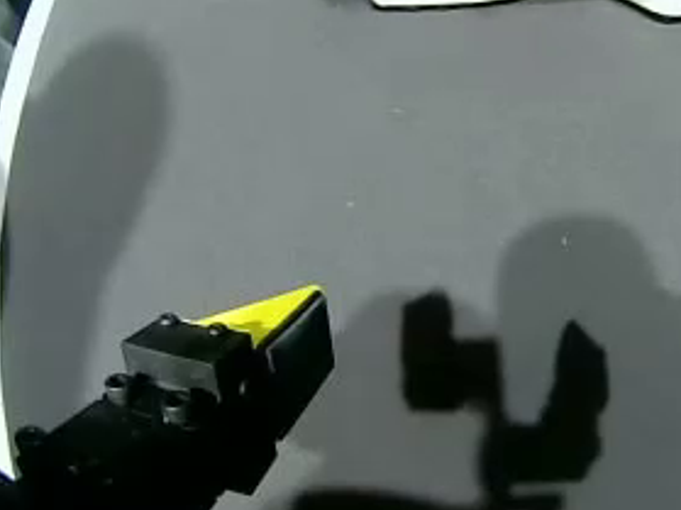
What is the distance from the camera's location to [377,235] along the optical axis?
0.237m

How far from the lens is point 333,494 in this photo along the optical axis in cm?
23.1

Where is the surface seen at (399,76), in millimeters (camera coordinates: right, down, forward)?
(27, -87, 244)

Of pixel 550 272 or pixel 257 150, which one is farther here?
pixel 257 150

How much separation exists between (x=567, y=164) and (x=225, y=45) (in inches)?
7.73

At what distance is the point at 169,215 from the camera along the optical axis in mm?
269

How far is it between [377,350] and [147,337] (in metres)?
0.154

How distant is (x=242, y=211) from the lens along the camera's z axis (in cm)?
25.7

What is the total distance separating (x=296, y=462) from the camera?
0.237 m

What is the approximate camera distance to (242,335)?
0.092 metres

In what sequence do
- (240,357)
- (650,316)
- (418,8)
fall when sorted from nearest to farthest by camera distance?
1. (240,357)
2. (650,316)
3. (418,8)

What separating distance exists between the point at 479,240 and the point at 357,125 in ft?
0.264

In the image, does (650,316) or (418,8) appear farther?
(418,8)

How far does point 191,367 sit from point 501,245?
6.71 inches

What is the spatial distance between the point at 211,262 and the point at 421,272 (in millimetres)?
105

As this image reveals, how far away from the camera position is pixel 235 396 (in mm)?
87

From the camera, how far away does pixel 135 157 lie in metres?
0.281

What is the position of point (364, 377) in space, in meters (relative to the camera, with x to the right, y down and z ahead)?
(0.008, 0.055, 0.232)

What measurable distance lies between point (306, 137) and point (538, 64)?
0.121 metres

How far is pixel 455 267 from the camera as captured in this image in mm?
226

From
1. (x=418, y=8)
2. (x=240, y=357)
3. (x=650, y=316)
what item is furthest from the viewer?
(x=418, y=8)

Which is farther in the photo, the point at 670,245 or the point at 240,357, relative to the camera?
the point at 670,245

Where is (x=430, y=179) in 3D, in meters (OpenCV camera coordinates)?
(0.041, -0.035, 0.234)
